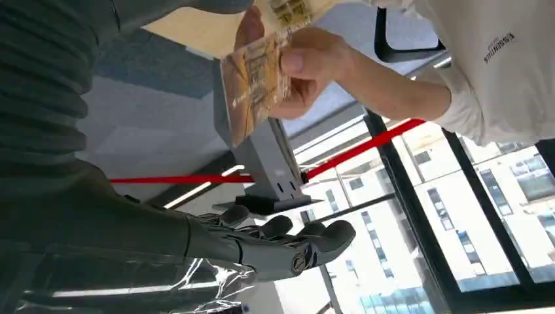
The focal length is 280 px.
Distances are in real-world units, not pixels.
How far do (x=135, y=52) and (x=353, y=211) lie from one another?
2.78 meters

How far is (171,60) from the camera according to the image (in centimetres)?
155.0

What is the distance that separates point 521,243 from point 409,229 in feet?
2.99

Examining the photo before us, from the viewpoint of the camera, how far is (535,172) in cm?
231.1

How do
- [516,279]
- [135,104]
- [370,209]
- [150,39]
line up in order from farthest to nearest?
[370,209]
[516,279]
[135,104]
[150,39]

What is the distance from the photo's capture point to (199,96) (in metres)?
1.96

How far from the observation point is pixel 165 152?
256.3 centimetres

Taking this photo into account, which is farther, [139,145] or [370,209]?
[370,209]

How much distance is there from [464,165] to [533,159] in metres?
0.49

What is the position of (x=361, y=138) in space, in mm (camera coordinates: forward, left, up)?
(3602, -1063, 265)

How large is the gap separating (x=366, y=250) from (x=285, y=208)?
239.8cm

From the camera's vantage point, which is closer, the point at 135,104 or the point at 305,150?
the point at 135,104

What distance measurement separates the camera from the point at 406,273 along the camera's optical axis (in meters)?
2.90

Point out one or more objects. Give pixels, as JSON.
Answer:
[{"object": "tan printed card", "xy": [254, 80]}]

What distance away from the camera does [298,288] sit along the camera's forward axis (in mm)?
2873

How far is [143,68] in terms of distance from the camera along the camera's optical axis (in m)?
1.53

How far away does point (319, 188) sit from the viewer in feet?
12.14

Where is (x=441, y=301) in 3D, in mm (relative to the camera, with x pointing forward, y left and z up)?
(2627, -1531, -1338)
